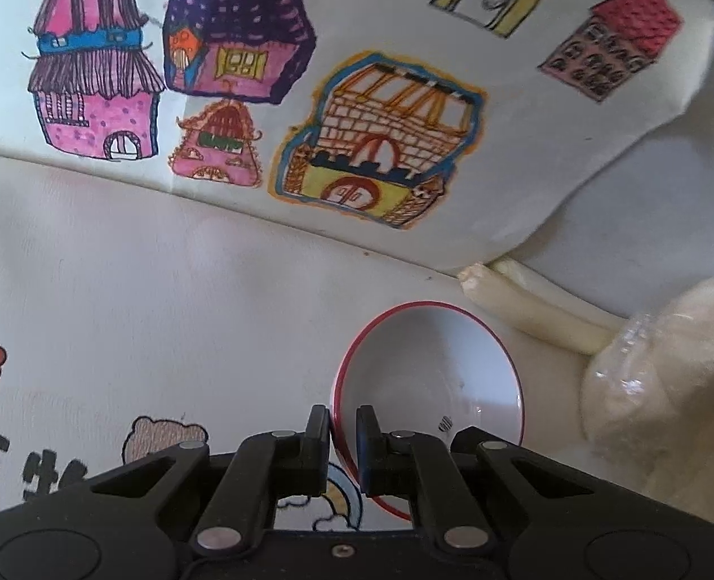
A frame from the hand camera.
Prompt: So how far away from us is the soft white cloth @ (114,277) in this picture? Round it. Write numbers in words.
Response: eighteen centimetres

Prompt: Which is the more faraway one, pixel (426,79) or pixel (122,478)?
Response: pixel (426,79)

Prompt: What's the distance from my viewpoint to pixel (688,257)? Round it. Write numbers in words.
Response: twenty-three centimetres

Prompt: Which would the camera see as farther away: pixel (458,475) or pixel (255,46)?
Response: pixel (255,46)

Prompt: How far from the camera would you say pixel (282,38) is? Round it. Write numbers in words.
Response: fourteen centimetres

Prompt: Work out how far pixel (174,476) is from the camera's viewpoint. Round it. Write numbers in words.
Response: eight centimetres

